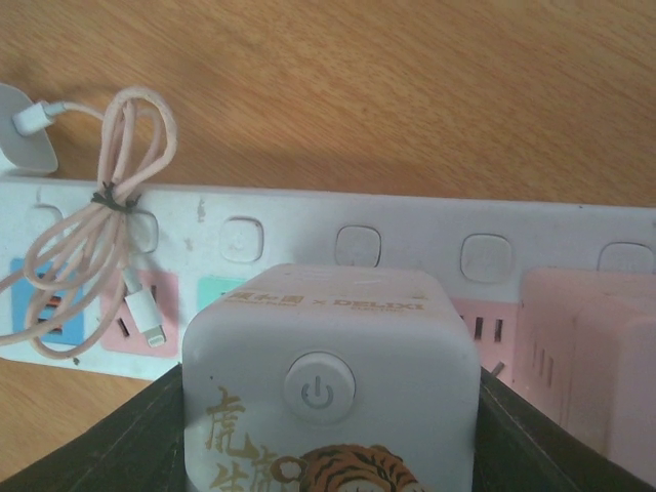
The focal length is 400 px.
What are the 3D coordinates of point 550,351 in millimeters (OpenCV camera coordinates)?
(57, 27, 101)

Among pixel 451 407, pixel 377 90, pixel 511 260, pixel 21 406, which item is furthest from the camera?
pixel 21 406

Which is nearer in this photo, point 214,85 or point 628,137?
point 628,137

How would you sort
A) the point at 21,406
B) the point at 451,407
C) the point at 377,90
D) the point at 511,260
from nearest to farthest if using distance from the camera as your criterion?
the point at 451,407
the point at 511,260
the point at 377,90
the point at 21,406

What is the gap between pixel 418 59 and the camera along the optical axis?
0.513 feet

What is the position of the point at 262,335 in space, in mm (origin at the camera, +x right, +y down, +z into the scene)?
(-11, 16, 72)

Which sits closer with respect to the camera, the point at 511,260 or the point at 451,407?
the point at 451,407

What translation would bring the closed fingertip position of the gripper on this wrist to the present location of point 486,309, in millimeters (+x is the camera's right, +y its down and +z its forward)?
(53, -12, 37)

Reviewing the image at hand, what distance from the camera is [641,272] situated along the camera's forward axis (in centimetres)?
12.3

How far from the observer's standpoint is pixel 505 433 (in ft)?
0.207

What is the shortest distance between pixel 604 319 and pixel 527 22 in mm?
121

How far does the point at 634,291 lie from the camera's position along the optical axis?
9.3 centimetres

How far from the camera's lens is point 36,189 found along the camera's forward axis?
0.519 feet

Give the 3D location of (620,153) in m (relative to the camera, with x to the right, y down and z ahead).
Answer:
(0.109, -0.033, 0.147)

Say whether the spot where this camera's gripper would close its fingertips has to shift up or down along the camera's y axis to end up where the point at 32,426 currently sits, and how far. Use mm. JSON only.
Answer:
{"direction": "down", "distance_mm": 62}

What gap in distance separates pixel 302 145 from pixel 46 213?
0.106 metres

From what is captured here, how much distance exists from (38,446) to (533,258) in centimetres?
25.1

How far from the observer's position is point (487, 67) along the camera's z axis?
0.152 metres

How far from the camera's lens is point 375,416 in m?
0.069

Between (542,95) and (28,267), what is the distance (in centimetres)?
18.8

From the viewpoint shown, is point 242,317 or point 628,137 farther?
point 628,137

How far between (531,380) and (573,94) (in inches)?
4.16

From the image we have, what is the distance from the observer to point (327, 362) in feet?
0.225

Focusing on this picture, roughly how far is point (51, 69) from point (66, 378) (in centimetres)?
15.0

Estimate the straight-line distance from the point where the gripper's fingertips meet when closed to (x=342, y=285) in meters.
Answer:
0.024

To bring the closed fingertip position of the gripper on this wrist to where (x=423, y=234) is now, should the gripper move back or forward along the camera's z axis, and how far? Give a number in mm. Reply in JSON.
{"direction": "forward", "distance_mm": 39}

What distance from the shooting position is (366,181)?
0.540 feet
